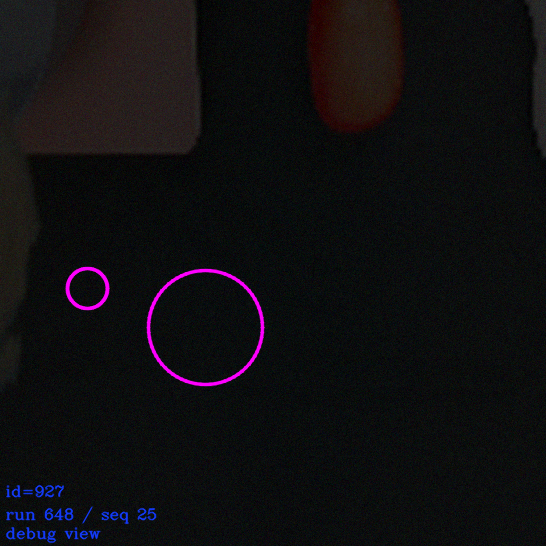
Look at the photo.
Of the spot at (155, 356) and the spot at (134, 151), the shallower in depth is the spot at (134, 151).
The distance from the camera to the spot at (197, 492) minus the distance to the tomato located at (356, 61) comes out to 0.13 meters.
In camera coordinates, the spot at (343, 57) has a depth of 0.27 meters.
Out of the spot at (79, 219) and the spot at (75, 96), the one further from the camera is the spot at (79, 219).
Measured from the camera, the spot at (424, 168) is 0.33 meters away.
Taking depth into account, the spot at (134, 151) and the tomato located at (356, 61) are 0.12 meters apart.
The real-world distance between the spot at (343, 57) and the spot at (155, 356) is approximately 0.20 meters.
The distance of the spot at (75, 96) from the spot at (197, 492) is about 0.24 meters.
